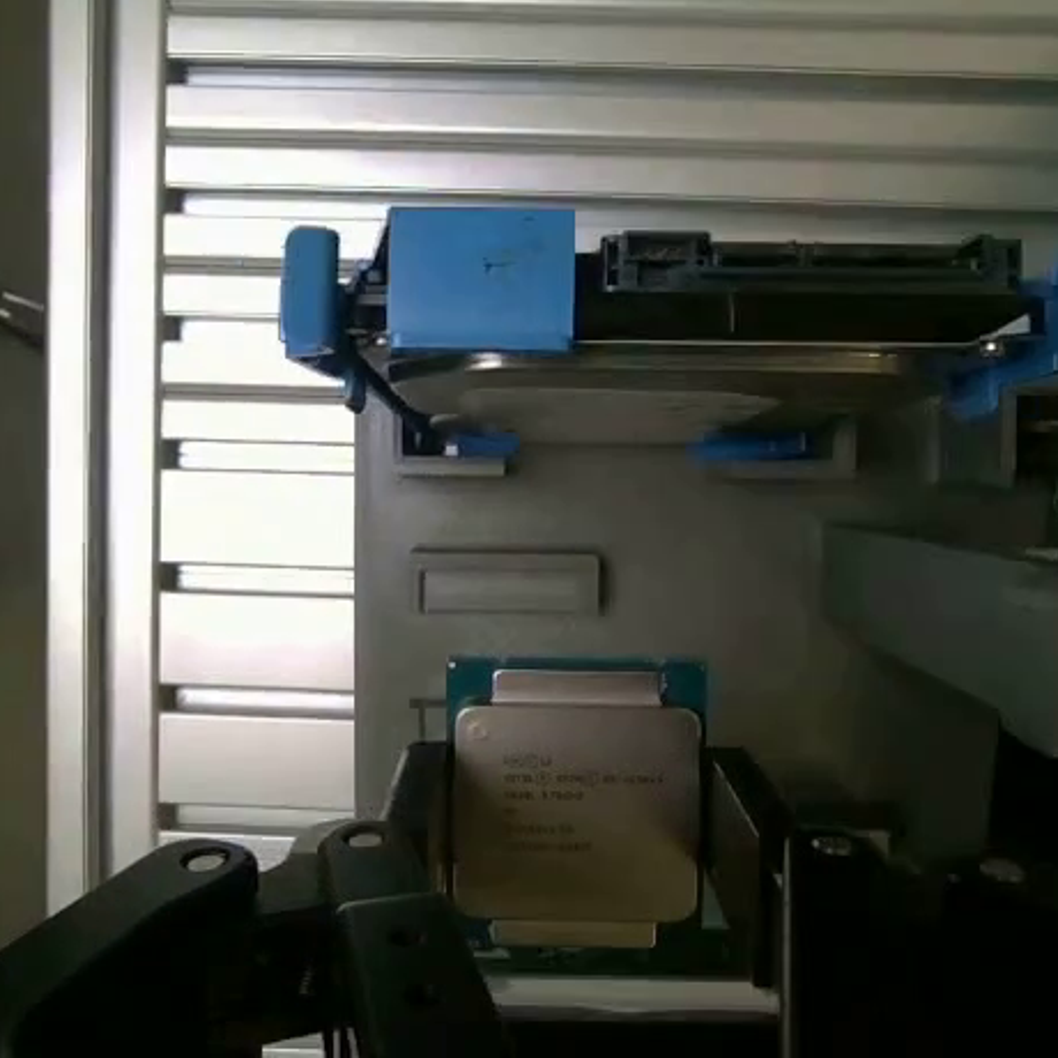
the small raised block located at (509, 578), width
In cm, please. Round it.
about 2cm
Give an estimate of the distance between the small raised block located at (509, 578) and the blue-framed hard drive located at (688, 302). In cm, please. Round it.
about 15cm
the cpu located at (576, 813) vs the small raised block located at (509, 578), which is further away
the small raised block
